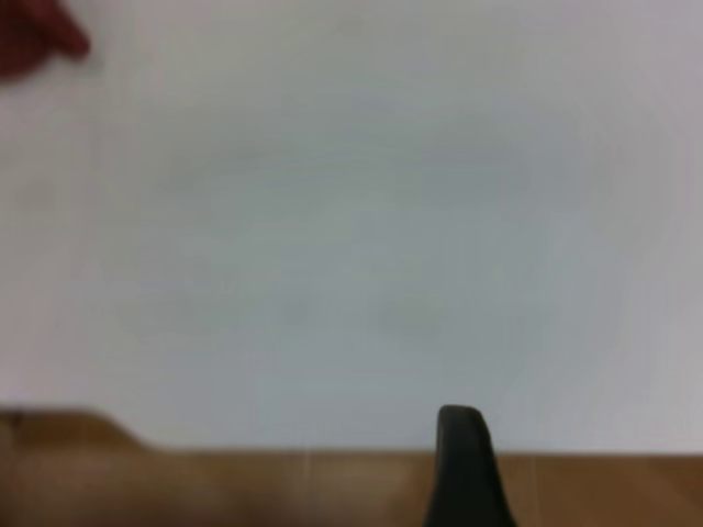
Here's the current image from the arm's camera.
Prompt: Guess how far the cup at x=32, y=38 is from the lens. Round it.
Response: I'd say 47 centimetres.

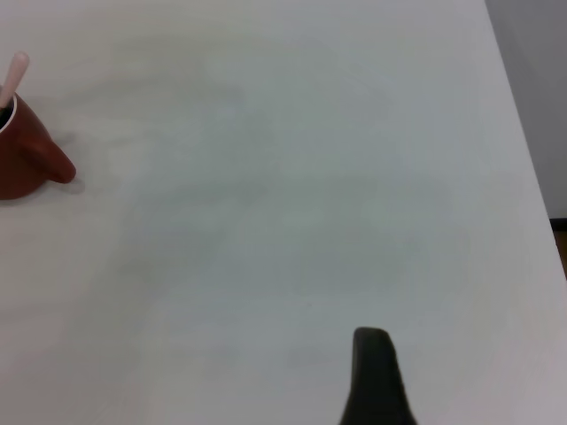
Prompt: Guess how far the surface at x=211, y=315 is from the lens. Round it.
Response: I'd say 48 centimetres.

